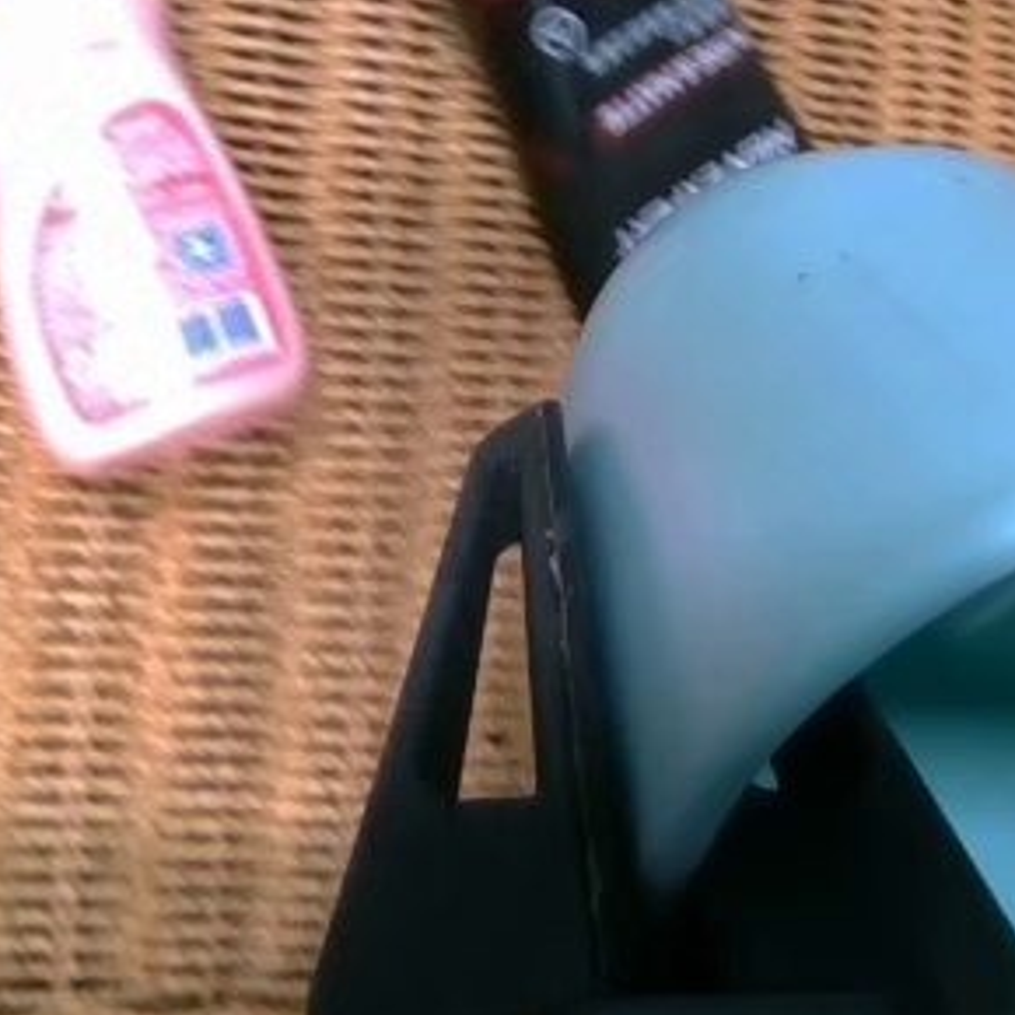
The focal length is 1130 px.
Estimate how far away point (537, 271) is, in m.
0.267
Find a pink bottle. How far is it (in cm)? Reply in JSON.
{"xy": [106, 166], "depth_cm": 21.1}
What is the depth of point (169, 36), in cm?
22.6
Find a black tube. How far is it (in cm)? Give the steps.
Position in the image: (607, 15)
Opposite edges: (497, 86), (731, 4)
Span in pixels = sqrt((731 - 497)^2 + (86 - 4)^2) = 248 px
True span: about 5.6 cm
Distance from the camera = focal length * true span / span in pixels = 1130 * 5.6 / 248 = 25.5 cm
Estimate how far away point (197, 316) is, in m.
0.212
